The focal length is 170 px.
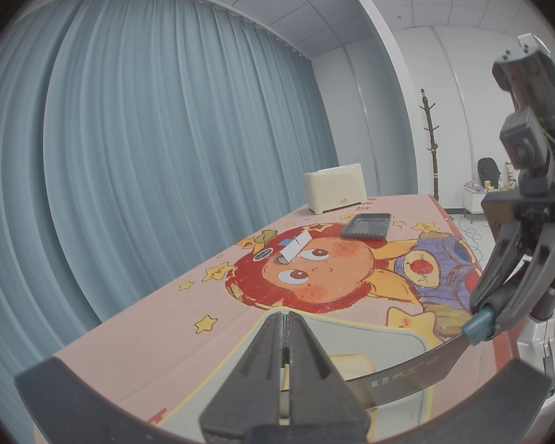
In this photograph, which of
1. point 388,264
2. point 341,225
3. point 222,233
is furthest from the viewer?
point 222,233

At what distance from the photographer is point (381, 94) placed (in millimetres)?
1845

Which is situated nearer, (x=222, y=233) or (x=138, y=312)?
(x=138, y=312)

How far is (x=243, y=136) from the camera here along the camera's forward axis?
118.4 centimetres

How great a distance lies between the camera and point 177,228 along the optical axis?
83.2 cm

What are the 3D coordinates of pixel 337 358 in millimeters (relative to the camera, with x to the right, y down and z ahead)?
(55, 125, 120)

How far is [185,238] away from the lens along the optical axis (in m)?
0.863

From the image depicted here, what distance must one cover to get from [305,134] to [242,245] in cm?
179.3

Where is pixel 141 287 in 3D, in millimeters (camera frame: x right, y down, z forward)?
(-680, 318, 662)

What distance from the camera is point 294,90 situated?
1721 millimetres

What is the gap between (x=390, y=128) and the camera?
6.451 feet

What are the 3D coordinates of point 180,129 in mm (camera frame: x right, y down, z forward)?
(-562, -545, 827)

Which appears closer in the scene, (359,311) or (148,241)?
(359,311)

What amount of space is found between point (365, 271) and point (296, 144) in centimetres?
172.6

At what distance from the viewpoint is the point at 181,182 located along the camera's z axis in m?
0.849

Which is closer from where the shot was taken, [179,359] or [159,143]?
[179,359]

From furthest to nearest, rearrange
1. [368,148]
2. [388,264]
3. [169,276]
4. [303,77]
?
1. [368,148]
2. [303,77]
3. [169,276]
4. [388,264]

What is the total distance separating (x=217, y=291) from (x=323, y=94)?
313.2cm

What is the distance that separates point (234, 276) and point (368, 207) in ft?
1.638

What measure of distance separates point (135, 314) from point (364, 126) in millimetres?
3021

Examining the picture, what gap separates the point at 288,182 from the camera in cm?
158.4

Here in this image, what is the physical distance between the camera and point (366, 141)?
2.254m

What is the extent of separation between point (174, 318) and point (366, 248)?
1.243ft
